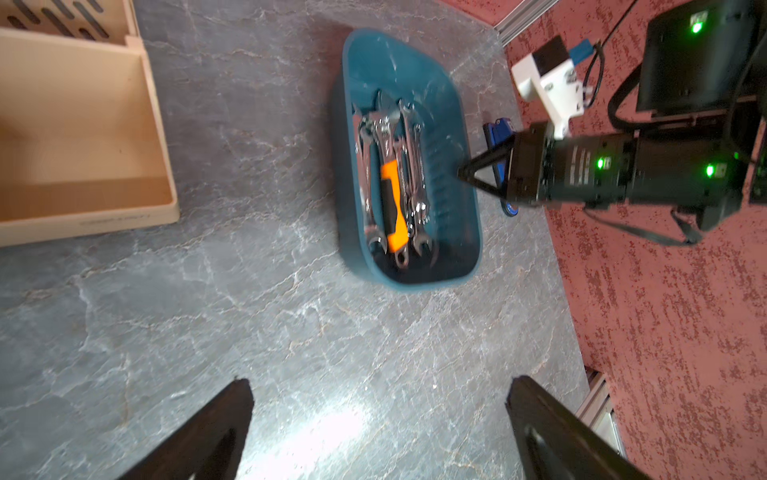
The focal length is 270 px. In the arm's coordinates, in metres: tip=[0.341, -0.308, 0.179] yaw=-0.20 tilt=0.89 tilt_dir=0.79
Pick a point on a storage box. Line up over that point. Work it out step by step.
Storage box: at (86, 175)
Where the gripper would land: (270, 342)
Error right in the picture ≈ -0.129 m
Error up in the picture ≈ 0.108 m
Picture right, in the arm's axes = (cos(yaw), sin(yaw)) = (cos(-0.20), sin(-0.20)) = (0.980, -0.199)
Picture up, in the arm's axes = (-sin(yaw), cos(yaw)) = (0.199, 0.980)
Move = error right · picture right + error up · picture up = -0.129 · (0.980, -0.199) + 0.108 · (0.199, 0.980) = (-0.105, 0.132) m
New position = tip + move = (0.341, -0.308) + (-0.105, 0.132) = (0.236, -0.176) m
Distance to move = √((-0.105)² + 0.132²) = 0.169 m
Lined up before moving (within 0.02 m)? 0.169 ≥ 0.02, so no
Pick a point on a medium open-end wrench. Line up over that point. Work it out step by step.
Medium open-end wrench: at (363, 141)
Where the gripper would land: (270, 342)
Error right in the picture ≈ 0.086 m
Error up in the picture ≈ 0.209 m
Picture right, in the arm's axes = (cos(yaw), sin(yaw)) = (cos(-0.20), sin(-0.20)) = (0.980, -0.199)
Picture up, in the arm's axes = (-sin(yaw), cos(yaw)) = (0.199, 0.980)
Move = error right · picture right + error up · picture up = 0.086 · (0.980, -0.199) + 0.209 · (0.199, 0.980) = (0.126, 0.188) m
New position = tip + move = (0.341, -0.308) + (0.126, 0.188) = (0.467, -0.120) m
Distance to move = √(0.126² + 0.188²) = 0.226 m
Lined up before moving (within 0.02 m)? 0.226 ≥ 0.02, so no
